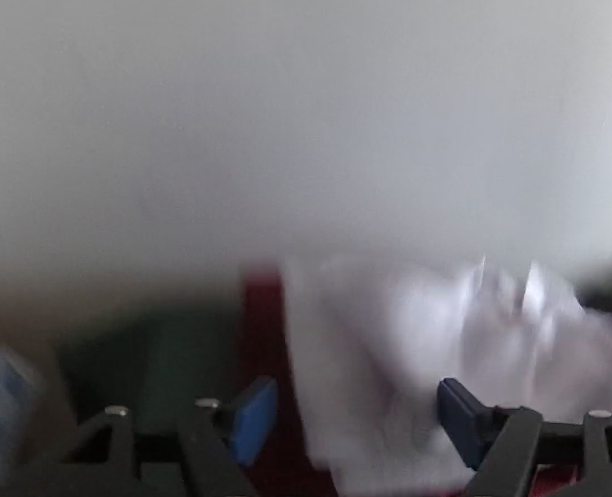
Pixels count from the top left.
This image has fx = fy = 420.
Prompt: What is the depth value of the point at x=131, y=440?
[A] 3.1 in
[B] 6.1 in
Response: A

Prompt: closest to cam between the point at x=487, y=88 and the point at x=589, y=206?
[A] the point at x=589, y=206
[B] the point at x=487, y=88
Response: B

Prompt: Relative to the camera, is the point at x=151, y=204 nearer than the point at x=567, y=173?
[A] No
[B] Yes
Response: B

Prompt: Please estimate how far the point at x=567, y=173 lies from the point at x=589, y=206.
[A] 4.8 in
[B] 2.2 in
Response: B

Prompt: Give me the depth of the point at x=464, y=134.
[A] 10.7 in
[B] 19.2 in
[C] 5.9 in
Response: A

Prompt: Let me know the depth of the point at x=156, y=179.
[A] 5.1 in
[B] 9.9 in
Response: B

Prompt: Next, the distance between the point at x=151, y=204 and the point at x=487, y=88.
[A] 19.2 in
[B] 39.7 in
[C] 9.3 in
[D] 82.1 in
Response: C

